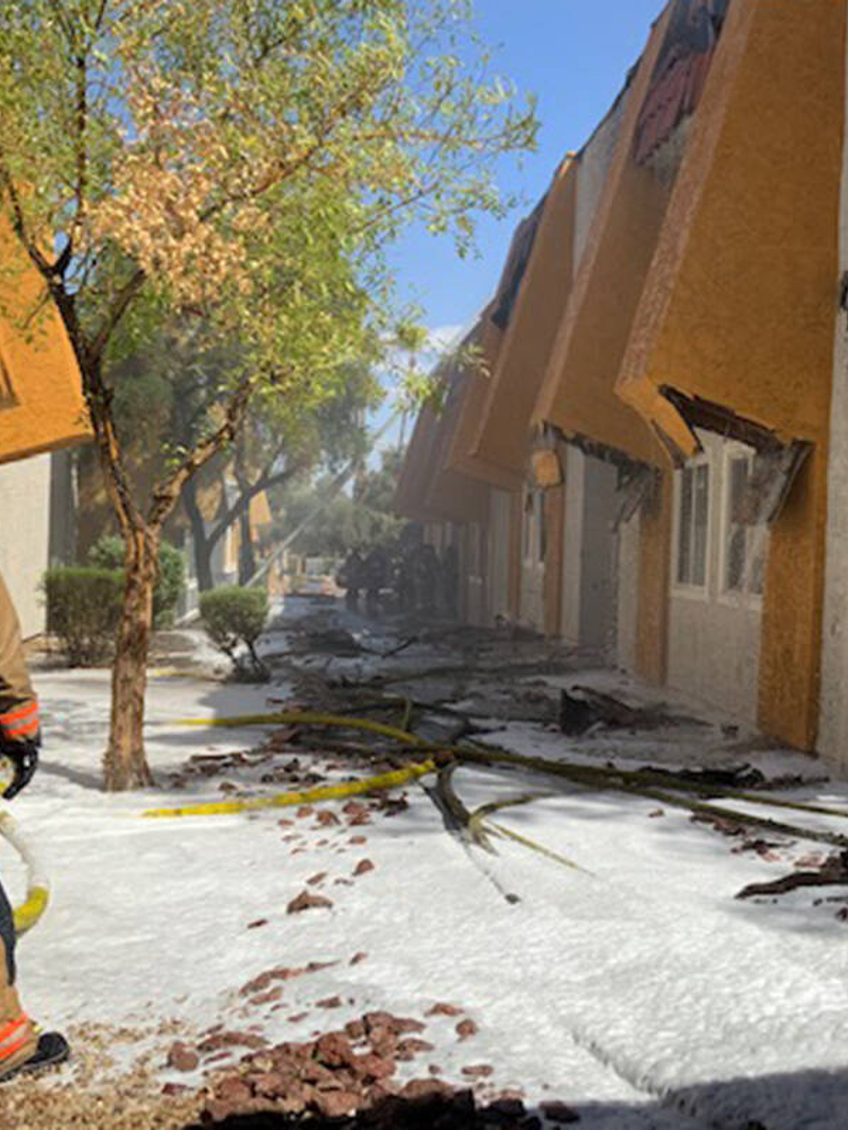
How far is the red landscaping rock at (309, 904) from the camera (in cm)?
504.3
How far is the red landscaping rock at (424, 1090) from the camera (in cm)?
324.0
